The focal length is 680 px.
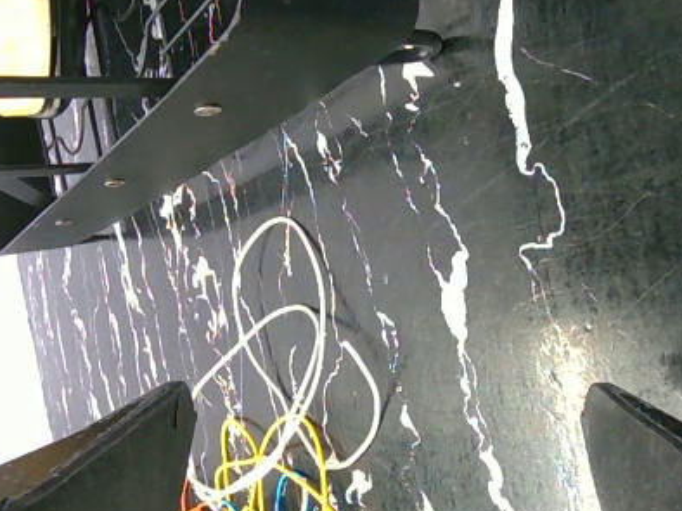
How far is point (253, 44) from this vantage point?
163 millimetres

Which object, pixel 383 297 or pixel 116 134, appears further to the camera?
pixel 116 134

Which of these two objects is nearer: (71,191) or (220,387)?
(71,191)

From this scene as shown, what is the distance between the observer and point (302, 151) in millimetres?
268

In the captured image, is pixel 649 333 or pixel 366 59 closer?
pixel 649 333

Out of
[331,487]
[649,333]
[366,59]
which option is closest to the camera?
[649,333]

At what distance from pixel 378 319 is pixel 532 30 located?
111mm

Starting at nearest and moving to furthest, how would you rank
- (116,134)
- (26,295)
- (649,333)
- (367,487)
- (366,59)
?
1. (649,333)
2. (366,59)
3. (367,487)
4. (116,134)
5. (26,295)

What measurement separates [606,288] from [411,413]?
0.093 m

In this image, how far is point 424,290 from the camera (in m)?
0.217

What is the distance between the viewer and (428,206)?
0.211 meters

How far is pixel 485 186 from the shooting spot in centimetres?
19.0

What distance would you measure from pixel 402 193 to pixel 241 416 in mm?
177

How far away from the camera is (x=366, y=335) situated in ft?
0.810

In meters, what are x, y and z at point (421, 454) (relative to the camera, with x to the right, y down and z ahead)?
(0.028, 0.068, 0.227)

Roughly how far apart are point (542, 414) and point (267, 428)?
0.173m

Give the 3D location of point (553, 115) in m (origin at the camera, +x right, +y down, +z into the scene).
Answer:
(0.053, -0.035, 0.168)

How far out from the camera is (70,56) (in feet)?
1.120

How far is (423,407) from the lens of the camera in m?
0.224

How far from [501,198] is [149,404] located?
10.8 cm

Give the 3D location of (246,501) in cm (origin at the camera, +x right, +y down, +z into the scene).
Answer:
(-4.9, 12.9, 35.1)

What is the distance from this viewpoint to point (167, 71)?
358 millimetres

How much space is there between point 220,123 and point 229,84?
0.131 ft
